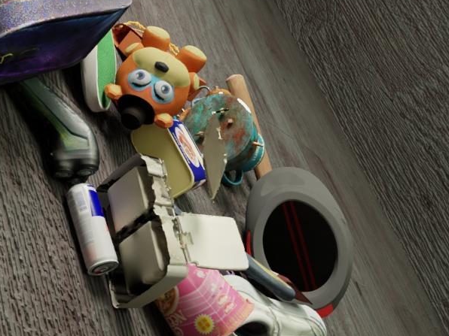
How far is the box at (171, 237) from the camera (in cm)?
71.5
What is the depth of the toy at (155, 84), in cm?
93.5
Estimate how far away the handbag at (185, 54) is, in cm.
117.6
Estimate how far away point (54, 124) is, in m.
0.721
